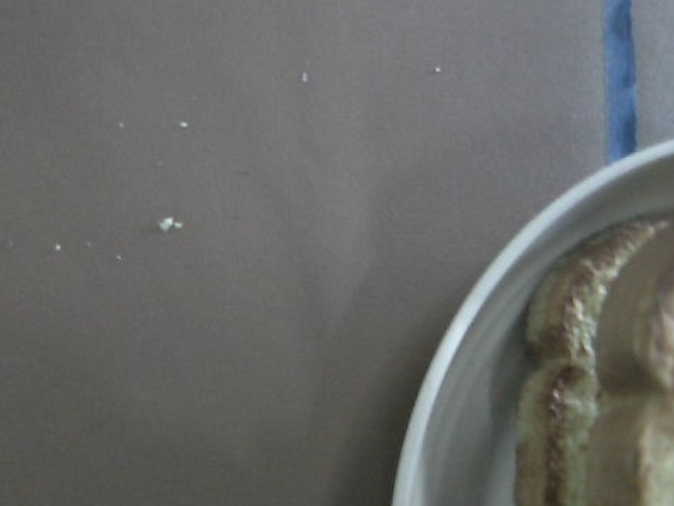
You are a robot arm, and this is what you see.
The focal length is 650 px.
How far does the surface at <327, 446> lie from the point of view of this shot? Use cm. Tell me briefly. Answer: Its depth is about 16.1 cm.
Are the camera and the surface at <459, 225> separated by more than 40 cm? Answer: Nope
Please compute the straight-line distance between the surface at <603, 322> and the surface at <435, 468>. Use cm. Tell me briefly. Answer: Roughly 5.8 cm in a straight line.
The surface at <242, 198> is how far from the surface at <124, 106>? Use cm. Tell me briefly. Answer: I get 3.5 cm.
How far apart are the surface at <327, 446> and the surface at <459, 225> in real space, point to point? Use cm. Tell me briefly. Answer: 6.6 cm or so.
Which is at a greater distance from the camera, the surface at <435, 468> or the surface at <603, 322>? Tell me briefly. Answer: The surface at <435, 468> is further away.
What's the distance to the surface at <124, 106> from the camera position? Use cm. Tell me briefly. Answer: 15.7 cm from the camera.
Does the surface at <242, 198> sit beyond the 7 cm mark from the camera? Answer: Yep
